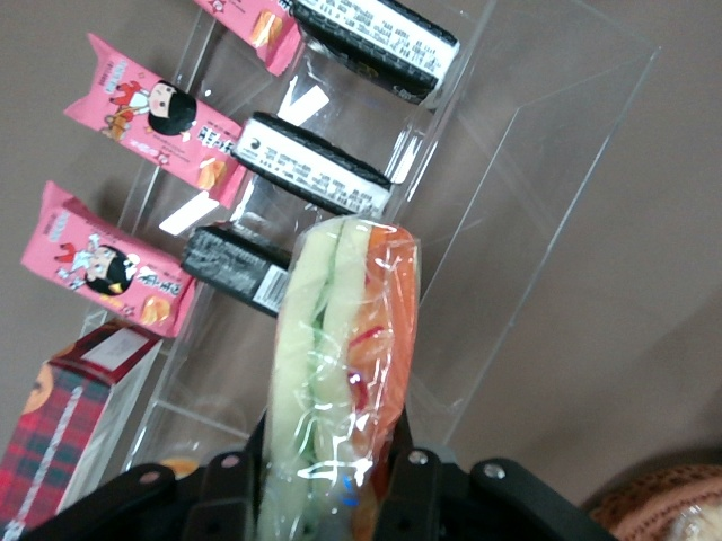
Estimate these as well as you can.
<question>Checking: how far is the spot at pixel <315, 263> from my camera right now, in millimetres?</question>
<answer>Its depth is about 144 mm.</answer>
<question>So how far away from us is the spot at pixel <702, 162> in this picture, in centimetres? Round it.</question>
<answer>The depth is 35 cm.</answer>
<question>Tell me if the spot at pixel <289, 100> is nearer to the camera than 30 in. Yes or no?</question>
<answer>yes</answer>
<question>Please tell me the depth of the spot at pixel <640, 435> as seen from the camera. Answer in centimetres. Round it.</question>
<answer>The depth is 40 cm.</answer>
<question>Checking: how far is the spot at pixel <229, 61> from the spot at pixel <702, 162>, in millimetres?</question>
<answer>About 384 mm.</answer>
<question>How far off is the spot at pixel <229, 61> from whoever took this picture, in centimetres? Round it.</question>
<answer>The depth is 32 cm.</answer>
